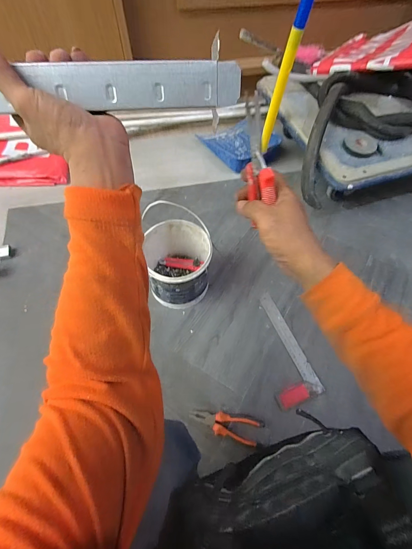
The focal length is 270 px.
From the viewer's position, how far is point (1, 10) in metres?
0.952

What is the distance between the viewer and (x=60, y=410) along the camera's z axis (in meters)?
0.246

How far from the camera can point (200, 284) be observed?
73.3 cm

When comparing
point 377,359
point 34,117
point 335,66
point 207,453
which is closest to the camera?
point 34,117

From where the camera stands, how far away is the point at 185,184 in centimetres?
103.7

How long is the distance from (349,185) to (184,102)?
2.238 ft

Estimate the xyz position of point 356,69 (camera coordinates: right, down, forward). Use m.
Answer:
(0.511, -0.695, 0.930)

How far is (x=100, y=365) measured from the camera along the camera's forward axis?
0.277 m

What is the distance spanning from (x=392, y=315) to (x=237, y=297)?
555 millimetres

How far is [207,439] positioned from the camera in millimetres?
644

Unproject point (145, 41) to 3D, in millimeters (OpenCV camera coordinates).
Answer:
(-232, -888, 1044)

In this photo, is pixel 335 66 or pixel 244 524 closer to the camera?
pixel 244 524

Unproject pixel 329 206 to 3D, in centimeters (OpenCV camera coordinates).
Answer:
(45.1, -24.9, 100.4)

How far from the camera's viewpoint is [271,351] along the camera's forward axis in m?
0.754

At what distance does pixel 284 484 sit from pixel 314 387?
1.525 ft

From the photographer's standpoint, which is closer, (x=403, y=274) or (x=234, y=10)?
(x=403, y=274)

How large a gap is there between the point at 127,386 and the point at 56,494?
0.100 metres

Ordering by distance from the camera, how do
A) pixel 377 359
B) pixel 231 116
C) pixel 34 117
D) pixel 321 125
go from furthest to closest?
pixel 231 116, pixel 321 125, pixel 377 359, pixel 34 117

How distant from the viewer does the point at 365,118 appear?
85.3cm

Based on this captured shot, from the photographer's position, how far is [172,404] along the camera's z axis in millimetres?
679

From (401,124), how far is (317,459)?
97.6 centimetres

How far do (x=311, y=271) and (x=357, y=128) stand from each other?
0.823m

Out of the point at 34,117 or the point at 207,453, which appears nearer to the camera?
the point at 34,117
